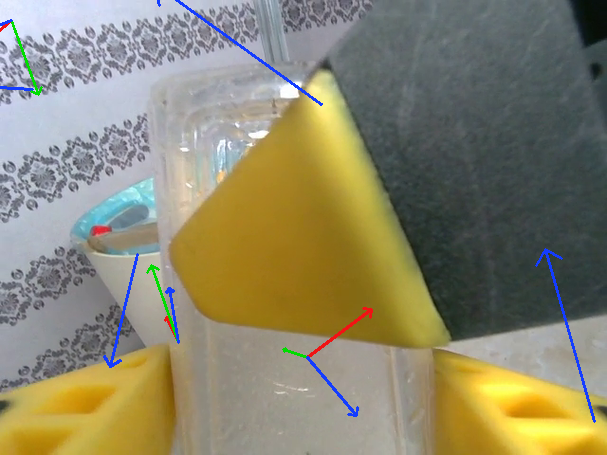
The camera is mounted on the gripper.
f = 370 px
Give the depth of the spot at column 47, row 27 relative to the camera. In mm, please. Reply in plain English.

494 millimetres from the camera.

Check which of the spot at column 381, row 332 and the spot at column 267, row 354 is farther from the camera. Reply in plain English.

It would be the spot at column 267, row 354.

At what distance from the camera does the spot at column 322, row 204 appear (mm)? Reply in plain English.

That's 44 millimetres.

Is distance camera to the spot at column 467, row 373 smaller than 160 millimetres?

Yes

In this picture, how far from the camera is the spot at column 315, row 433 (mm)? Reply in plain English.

109 millimetres from the camera.

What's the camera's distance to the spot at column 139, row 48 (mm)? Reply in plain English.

The depth is 594 millimetres.

